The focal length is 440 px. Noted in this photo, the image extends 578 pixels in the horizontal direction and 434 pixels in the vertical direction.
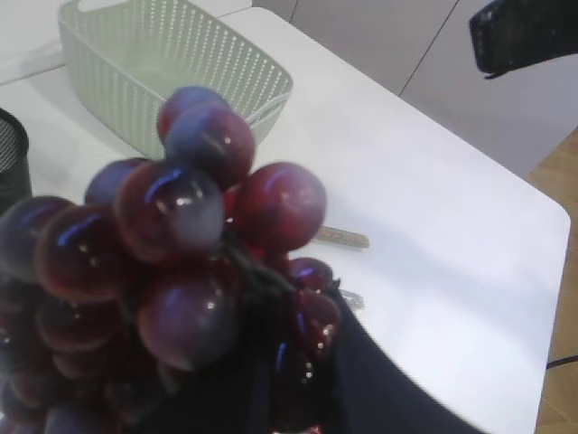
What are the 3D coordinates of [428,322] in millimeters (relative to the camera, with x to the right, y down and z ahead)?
(135, 117, 434)

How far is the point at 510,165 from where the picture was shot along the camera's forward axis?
3.821ft

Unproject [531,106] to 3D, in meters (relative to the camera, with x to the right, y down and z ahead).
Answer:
(0.570, -0.225, 1.057)

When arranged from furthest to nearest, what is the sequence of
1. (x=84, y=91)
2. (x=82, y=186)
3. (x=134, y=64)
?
(x=134, y=64) > (x=84, y=91) > (x=82, y=186)

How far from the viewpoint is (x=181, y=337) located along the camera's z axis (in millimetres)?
82

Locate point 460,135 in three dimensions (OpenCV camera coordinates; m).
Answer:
(0.459, -0.179, 1.203)

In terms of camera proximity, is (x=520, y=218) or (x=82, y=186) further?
(x=520, y=218)

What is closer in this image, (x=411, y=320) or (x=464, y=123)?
(x=411, y=320)

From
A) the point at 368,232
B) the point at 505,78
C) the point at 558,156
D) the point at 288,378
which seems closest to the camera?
the point at 288,378

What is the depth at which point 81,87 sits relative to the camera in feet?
1.428

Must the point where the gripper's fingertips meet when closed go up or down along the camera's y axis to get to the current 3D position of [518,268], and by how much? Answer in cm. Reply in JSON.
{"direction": "down", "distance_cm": 4.5}

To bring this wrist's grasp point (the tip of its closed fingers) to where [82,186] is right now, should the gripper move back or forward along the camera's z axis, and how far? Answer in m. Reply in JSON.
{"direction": "forward", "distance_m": 0.282}

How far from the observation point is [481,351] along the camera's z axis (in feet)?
1.422

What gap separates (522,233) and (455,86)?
66.1cm

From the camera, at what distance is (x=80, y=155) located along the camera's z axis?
42.5 centimetres

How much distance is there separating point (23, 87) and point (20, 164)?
231 millimetres

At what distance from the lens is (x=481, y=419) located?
38.5 cm

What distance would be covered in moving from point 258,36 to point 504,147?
761 mm

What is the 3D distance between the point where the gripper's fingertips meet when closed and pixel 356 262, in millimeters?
340

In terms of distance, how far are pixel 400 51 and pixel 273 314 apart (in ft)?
3.969

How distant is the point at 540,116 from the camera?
1.057 m

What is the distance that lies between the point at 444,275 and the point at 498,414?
0.141m

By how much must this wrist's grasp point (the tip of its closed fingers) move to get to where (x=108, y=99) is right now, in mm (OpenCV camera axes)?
(-169, -129, 291)

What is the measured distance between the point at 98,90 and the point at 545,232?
575mm

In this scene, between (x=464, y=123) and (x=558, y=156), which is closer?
(x=464, y=123)

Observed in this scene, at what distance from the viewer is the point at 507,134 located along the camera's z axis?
112.6cm

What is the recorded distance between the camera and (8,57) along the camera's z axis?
48.0cm
